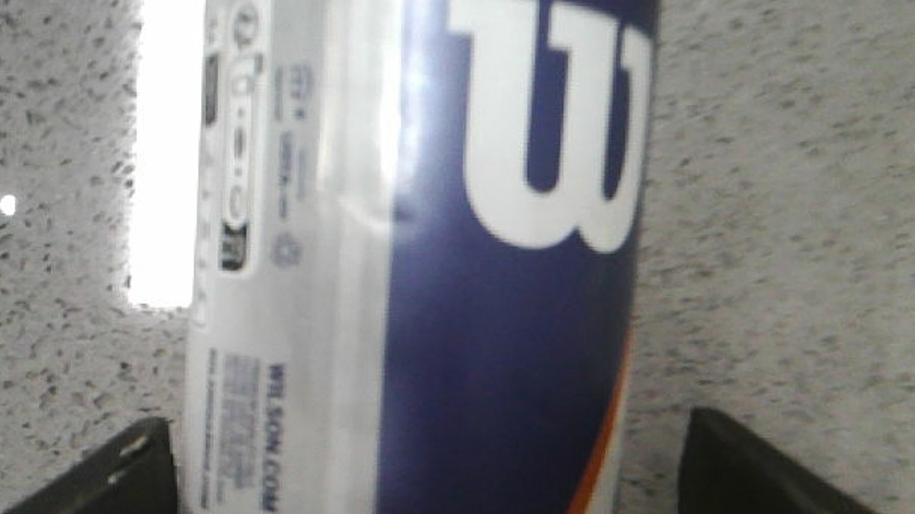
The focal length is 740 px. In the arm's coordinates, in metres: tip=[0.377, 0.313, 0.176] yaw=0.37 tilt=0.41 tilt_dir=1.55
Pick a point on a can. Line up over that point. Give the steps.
Can: at (428, 90)
Where the gripper would land: (448, 471)
Offset right in the image ≈ -0.007 m
Offset up in the image ≈ 0.050 m
Image right, in the arm's axes = (cos(yaw), sin(yaw)) = (cos(0.37), sin(0.37)) = (0.932, 0.362)
Image up, in the arm's axes = (-sin(yaw), cos(yaw)) = (-0.362, 0.932)
Move = offset right × image right + offset up × image up = -0.007 × (0.932, 0.362) + 0.050 × (-0.362, 0.932) = (-0.025, 0.044) m
New position = tip + move = (0.377, 0.313) + (-0.025, 0.044) = (0.352, 0.357) m
Length of the move = √((-0.025)² + 0.044²) = 0.051 m
Already lined up (within 0.02 m)? 0.051 ≥ 0.02, so no
